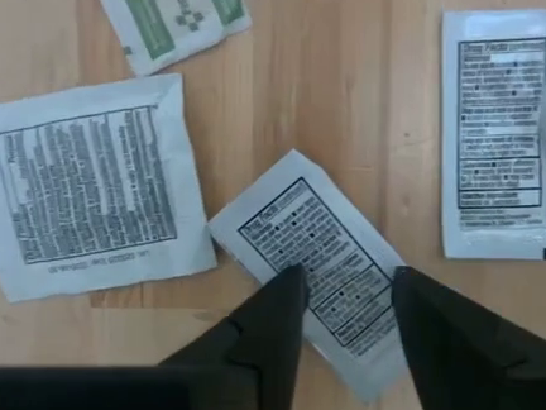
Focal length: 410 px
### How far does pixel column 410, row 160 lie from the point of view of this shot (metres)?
0.100 metres

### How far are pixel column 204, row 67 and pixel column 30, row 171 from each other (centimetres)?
5.0 centimetres

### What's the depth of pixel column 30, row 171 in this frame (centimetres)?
10.6 centimetres

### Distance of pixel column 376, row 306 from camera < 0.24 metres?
yes

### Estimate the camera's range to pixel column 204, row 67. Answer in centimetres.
10.1 centimetres

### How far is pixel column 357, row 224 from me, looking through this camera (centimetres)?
10.2 centimetres

